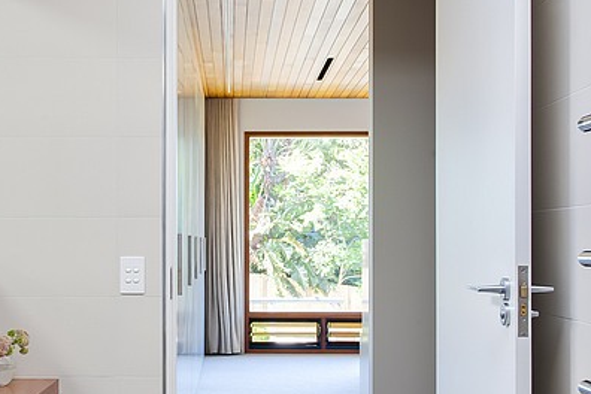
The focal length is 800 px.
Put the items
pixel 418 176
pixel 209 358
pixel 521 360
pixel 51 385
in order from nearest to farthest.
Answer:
1. pixel 521 360
2. pixel 51 385
3. pixel 418 176
4. pixel 209 358

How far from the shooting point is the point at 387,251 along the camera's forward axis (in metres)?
3.71

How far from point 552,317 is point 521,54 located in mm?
601

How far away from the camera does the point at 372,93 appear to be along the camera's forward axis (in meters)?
3.73

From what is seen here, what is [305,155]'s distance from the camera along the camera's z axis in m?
8.21

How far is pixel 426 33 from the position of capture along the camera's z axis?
149 inches

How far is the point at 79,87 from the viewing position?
8.13ft

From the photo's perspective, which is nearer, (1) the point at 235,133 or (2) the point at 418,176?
(2) the point at 418,176

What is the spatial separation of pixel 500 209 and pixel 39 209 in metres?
1.39

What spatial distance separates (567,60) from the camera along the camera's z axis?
1838mm

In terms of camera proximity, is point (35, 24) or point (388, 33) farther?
point (388, 33)

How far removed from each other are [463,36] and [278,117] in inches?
234

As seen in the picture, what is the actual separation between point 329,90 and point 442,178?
5.38 m

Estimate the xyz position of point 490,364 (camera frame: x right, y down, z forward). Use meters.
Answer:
(0.46, 0.40, 1.94)

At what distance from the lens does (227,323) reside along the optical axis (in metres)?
7.83

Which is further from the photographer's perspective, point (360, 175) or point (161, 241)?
point (360, 175)

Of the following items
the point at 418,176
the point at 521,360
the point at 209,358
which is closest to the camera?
the point at 521,360

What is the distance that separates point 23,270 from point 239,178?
18.3ft

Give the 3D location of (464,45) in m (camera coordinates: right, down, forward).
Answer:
(0.45, -0.40, 2.22)

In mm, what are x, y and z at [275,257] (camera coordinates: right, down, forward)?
(-208, 615, 8123)

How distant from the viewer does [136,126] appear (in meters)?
2.48

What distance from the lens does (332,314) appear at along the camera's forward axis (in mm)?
8072

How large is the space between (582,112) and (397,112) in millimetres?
2001
